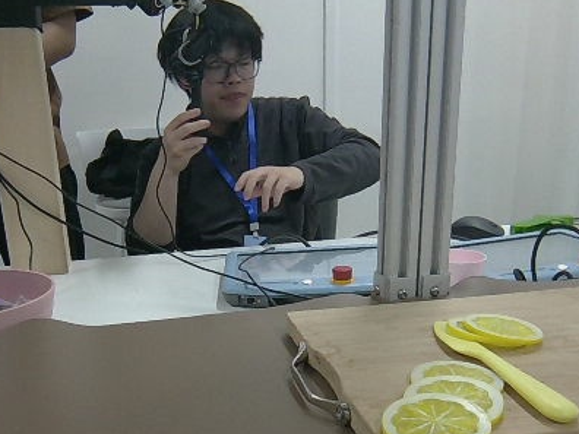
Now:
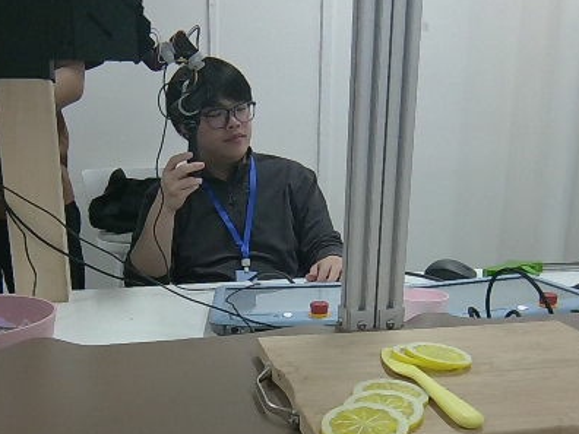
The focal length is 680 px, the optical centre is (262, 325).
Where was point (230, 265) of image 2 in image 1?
[238, 230]
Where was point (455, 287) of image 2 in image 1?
[486, 246]
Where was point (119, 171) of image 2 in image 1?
[115, 132]
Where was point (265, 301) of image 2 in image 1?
[282, 267]
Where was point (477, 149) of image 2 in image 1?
[490, 99]
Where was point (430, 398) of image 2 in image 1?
[506, 383]
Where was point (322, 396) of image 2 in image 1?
[374, 385]
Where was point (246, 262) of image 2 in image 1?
[255, 226]
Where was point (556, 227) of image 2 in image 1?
[574, 179]
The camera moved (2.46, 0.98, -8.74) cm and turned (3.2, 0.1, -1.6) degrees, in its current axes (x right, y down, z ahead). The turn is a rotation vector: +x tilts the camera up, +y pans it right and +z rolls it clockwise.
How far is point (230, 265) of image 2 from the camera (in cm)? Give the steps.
Same point in image 1: (238, 230)
Lens distortion: small
With the camera's turn undone = (238, 230) rotated by (-3.2, -0.1, 1.6) degrees = (239, 268)
Shift in x = 239 - 230 = 9 px, too small to triangulate
Depth by eye ~ 168.7 cm
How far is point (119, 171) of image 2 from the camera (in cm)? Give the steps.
Same point in image 1: (115, 132)
Lens distortion: small
With the camera's turn undone = (115, 132) rotated by (-3.2, -0.1, 1.6) degrees = (121, 168)
Shift in y = 168 - 171 = -3 px, too small to triangulate
Depth by eye ~ 229.5 cm
